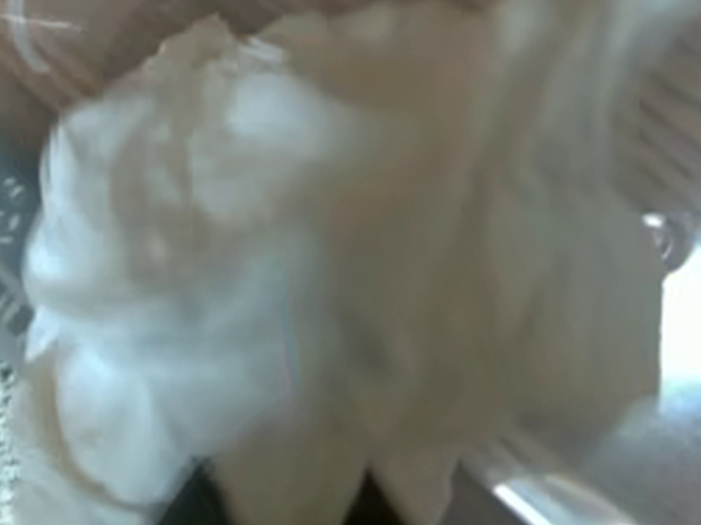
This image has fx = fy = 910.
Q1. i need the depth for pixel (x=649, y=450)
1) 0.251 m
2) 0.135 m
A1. 1)

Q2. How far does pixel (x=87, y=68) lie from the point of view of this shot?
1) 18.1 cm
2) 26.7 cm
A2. 2)

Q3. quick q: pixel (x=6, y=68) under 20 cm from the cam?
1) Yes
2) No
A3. 2)

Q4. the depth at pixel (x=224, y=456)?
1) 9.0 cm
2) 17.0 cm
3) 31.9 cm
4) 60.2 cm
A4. 1)

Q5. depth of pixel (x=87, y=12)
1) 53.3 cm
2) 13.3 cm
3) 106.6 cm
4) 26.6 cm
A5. 4)

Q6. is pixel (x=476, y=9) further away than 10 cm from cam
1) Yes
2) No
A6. 1)

